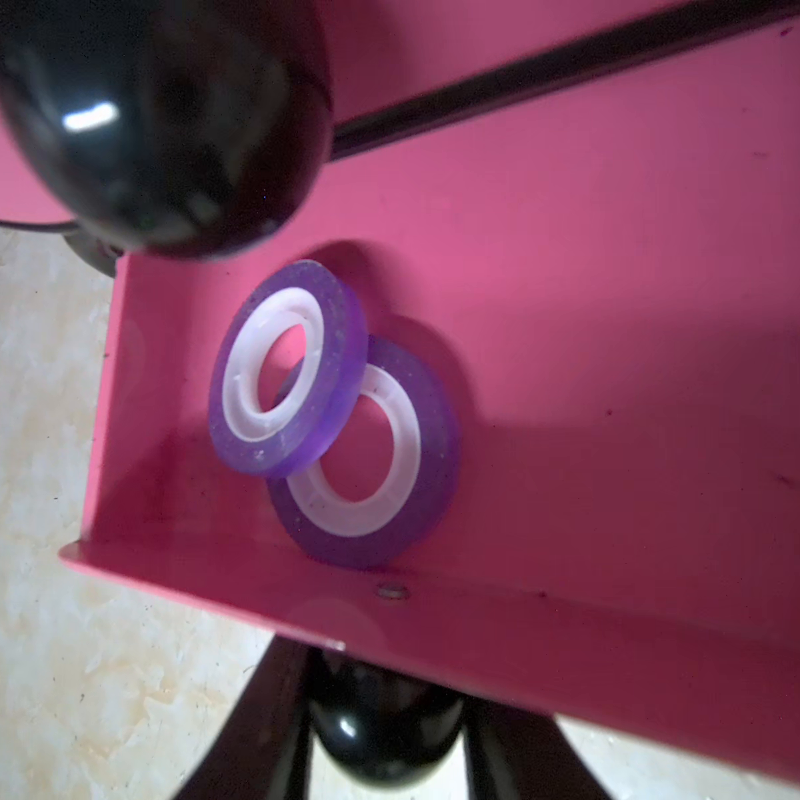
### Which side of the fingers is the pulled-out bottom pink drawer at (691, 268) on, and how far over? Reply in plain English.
Seen from the wrist camera, the pulled-out bottom pink drawer at (691, 268) is offset from the fingertips by 0.056 m to the right.

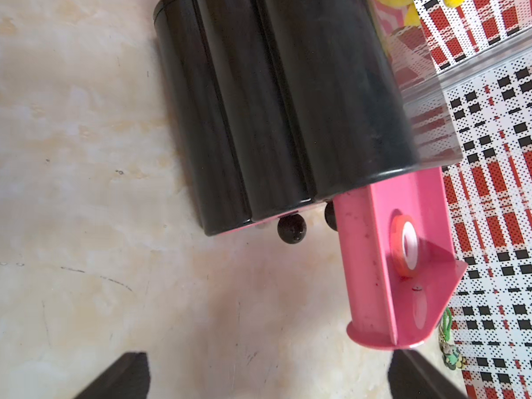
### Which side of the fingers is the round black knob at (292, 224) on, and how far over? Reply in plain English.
Seen from the wrist camera, the round black knob at (292, 224) is offset from the fingertips by 0.026 m to the right.

